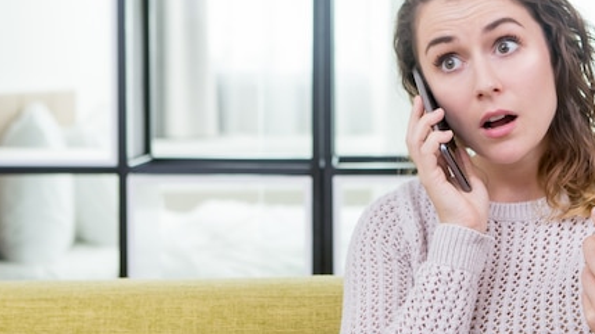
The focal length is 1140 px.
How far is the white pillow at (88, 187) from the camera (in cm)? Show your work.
Edges: (88, 126), (99, 245)
Physical size ≈ 24.7 cm
Size in pixels = √((99 - 88)² + (245 - 126)²) = 120 px
Depth = focal length · physical size / size in pixels = 1140 · 24.7 / 120 = 234.7 cm
